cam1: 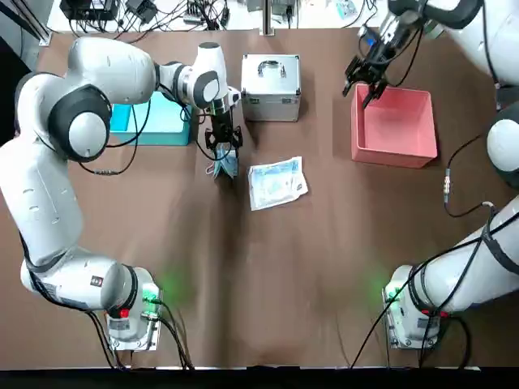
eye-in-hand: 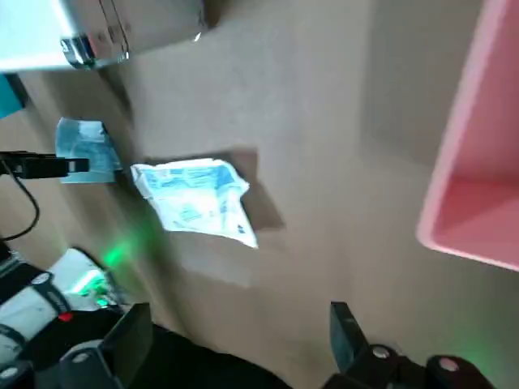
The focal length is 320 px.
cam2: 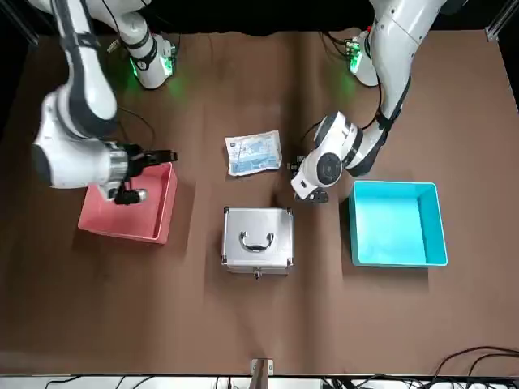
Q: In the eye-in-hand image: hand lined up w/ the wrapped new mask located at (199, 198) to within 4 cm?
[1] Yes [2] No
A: [2]
